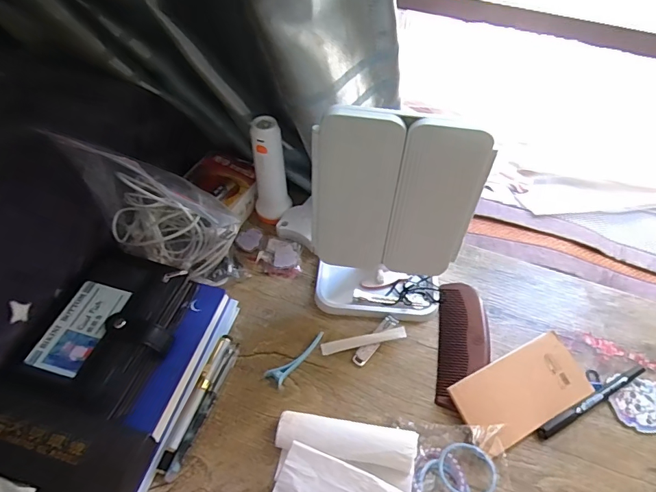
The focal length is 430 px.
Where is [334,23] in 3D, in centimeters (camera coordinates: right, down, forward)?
(0.6, -20.4, 39.7)

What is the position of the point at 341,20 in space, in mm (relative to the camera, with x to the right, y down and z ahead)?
(12, -207, 399)

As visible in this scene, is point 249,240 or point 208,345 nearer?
point 208,345

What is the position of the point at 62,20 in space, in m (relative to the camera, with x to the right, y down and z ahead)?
(-0.249, -0.211, 0.418)

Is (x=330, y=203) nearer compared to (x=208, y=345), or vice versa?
(x=330, y=203)

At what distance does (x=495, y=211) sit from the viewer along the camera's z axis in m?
0.771

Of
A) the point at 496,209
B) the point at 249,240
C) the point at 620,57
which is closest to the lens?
the point at 249,240

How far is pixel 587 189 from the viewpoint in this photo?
827 millimetres

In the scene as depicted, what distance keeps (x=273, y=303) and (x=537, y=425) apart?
0.296 meters

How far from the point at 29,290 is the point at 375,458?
337mm

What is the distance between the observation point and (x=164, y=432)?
0.387 meters

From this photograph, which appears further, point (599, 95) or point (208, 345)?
point (599, 95)

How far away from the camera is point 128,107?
0.465m

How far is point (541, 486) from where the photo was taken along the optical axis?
14.99 inches

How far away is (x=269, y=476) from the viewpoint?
15.07 inches

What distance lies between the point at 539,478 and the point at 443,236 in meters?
0.236

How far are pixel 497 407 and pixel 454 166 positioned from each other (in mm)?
233

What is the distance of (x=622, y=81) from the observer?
950mm

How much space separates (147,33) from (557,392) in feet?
1.882

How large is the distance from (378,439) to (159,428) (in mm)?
191

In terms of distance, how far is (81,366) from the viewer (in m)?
0.378

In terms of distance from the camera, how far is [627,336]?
18.52 inches

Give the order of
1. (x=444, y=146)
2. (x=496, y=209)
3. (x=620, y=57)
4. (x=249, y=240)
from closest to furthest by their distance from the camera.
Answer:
(x=444, y=146) < (x=249, y=240) < (x=496, y=209) < (x=620, y=57)
